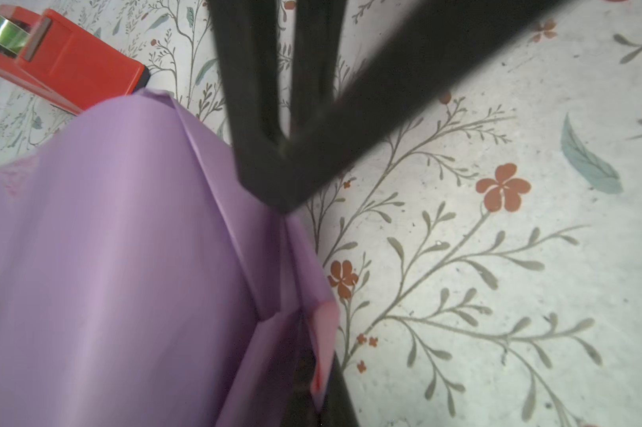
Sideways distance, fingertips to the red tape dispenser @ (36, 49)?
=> Left 191 mm
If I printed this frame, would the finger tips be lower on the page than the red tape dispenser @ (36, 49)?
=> Yes
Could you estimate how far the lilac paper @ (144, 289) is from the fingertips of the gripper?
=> 61 mm
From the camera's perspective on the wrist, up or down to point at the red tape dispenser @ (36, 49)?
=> Up
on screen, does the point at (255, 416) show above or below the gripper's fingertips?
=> Below
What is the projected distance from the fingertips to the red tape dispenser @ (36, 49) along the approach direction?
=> 149 mm
